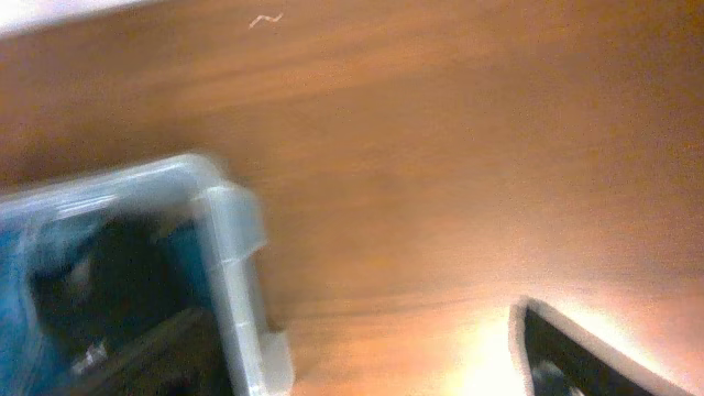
Guess how far pixel x=519, y=223 is from the lens. Report lengths in centimetres. -> 38.8 cm
How far does pixel x=323, y=21 lie from the point of view of this shot in centimetres? -> 41.6 cm
depth from camera for pixel x=562, y=22
Report lengths in centimetres. -> 39.2 cm
Compute the depth of pixel x=402, y=243 in camera coordinates. Report lengths in centimetres. -> 39.9 cm
